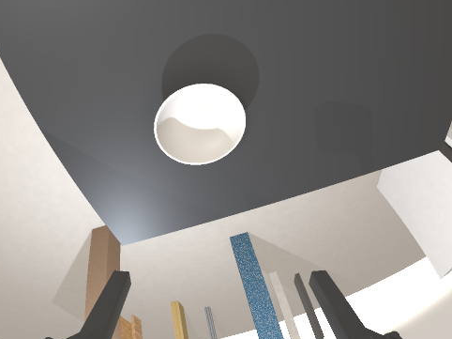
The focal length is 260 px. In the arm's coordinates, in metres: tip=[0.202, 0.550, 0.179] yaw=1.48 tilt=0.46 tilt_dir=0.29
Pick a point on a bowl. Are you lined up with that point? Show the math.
Bowl: at (200, 124)
Going straight down, the gripper lands at: (176, 96)
Gap right in the image ~ 0.032 m
Gap up in the image ~ -0.050 m
Image right, in the arm's axes = (cos(yaw), sin(yaw)) = (cos(1.48), sin(1.48)) = (0.091, 0.996)
Image up, in the arm's axes = (-sin(yaw), cos(yaw)) = (-0.996, 0.091)
Move = gap right * image right + gap up * image up = 0.032 * (0.091, 0.996) + (-0.050) * (-0.996, 0.091) = (0.053, 0.027) m
Target = tip + move = (0.202, 0.550) + (0.053, 0.027) = (0.255, 0.577) m
Distance to move = sqrt(0.053**2 + 0.027**2) = 0.059 m
Lined up (within 0.02 m)? 0.059 >= 0.02, so no
